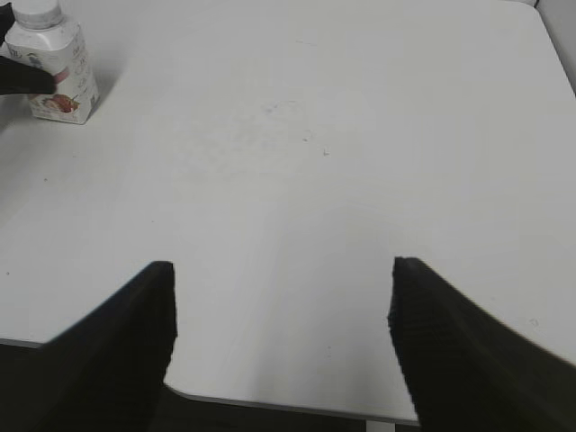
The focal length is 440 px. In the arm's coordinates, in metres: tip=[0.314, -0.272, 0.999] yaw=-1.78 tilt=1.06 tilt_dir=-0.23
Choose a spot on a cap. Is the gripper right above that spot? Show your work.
Cap: at (32, 13)
Spot straight below the gripper: below the image
Offset right in the image: about -0.213 m
Offset up in the image: about 0.318 m
Image right, in the arm's axes = (cos(yaw), sin(yaw)) = (cos(-1.78), sin(-1.78)) = (-0.208, -0.978)
Image up, in the arm's axes = (-sin(yaw), cos(yaw)) = (0.978, -0.208)
Move = offset right * image right + offset up * image up = -0.213 * (-0.208, -0.978) + 0.318 * (0.978, -0.208) = (0.355, 0.142) m
New position = tip + move = (0.314, -0.272) + (0.355, 0.142) = (0.669, -0.130) m
Distance to move = sqrt(0.355^2 + 0.142^2) = 0.382 m
Lined up (within 0.02 m)? 0.382 >= 0.02, so no
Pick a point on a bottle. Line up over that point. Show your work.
Bottle: at (45, 40)
Spot straight below the gripper: below the image
Offset right in the image: about -0.207 m
Offset up in the image: about 0.311 m
Image right, in the arm's axes = (cos(yaw), sin(yaw)) = (cos(-1.78), sin(-1.78)) = (-0.208, -0.978)
Image up, in the arm's axes = (-sin(yaw), cos(yaw)) = (0.978, -0.208)
Move = offset right * image right + offset up * image up = -0.207 * (-0.208, -0.978) + 0.311 * (0.978, -0.208) = (0.347, 0.138) m
New position = tip + move = (0.314, -0.272) + (0.347, 0.138) = (0.661, -0.134) m
Distance to move = sqrt(0.347^2 + 0.138^2) = 0.373 m
Lined up already (within 0.02 m)? 0.373 >= 0.02, so no
